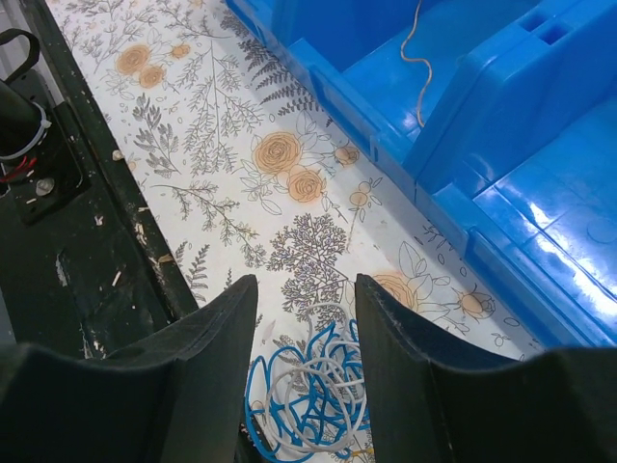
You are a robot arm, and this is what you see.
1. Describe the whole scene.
A black two-fingered gripper is over a bundle of blue and white stringy loops, on a pale surface printed with flowers and leaves. Glossy blue bins or trays fill the upper right. On the left is a dark, scuffed surface with a black device on it.
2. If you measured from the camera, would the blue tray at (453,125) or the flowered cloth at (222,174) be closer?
The blue tray
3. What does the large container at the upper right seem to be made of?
It seems to be made of smooth, shiny plastic.
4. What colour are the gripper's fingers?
Black
